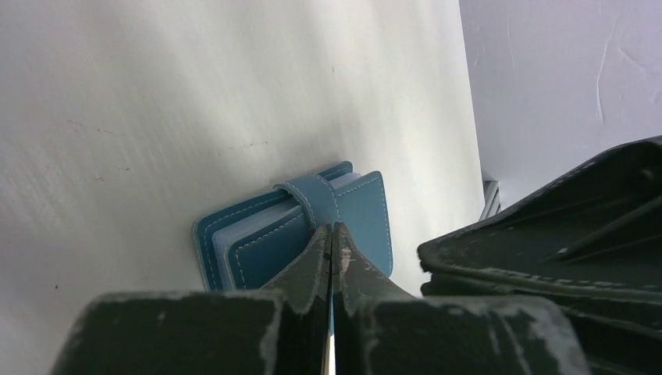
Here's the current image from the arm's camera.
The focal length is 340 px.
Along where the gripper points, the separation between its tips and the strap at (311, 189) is 1.4 cm.
